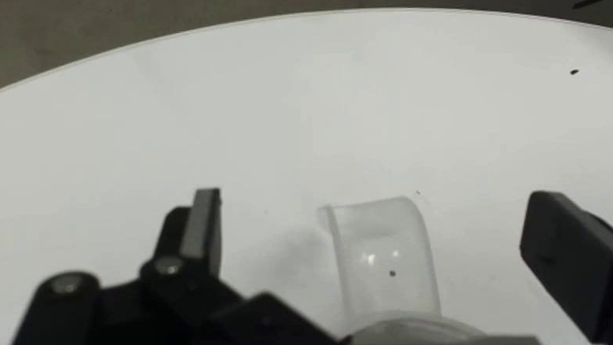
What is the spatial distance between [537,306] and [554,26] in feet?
0.437

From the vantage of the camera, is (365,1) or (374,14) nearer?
(374,14)

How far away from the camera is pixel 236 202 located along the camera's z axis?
252 mm

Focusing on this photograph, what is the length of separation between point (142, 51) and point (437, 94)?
0.462 feet

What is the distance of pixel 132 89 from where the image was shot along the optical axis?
0.261m

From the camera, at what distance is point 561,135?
0.272m

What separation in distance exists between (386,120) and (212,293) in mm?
175

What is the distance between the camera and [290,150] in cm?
26.0

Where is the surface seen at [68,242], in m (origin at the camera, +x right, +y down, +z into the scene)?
(-0.103, 0.030, 0.242)

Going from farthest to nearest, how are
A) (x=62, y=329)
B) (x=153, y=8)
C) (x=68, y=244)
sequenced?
1. (x=153, y=8)
2. (x=68, y=244)
3. (x=62, y=329)

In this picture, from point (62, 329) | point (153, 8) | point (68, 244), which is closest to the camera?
point (62, 329)

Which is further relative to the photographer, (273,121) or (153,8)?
(153,8)

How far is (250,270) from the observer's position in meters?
0.245

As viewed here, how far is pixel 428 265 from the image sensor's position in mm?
253

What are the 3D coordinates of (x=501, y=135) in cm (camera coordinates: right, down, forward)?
(8.9, -1.7, 27.0)

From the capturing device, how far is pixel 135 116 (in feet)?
0.848

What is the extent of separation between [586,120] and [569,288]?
0.500 feet

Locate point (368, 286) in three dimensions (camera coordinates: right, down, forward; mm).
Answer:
(26, 48, 248)

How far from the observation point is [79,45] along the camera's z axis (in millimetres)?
1014

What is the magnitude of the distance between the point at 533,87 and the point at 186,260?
21.4 cm

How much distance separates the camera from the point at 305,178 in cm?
25.8

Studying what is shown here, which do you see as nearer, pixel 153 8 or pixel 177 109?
pixel 177 109

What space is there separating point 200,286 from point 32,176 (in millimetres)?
173
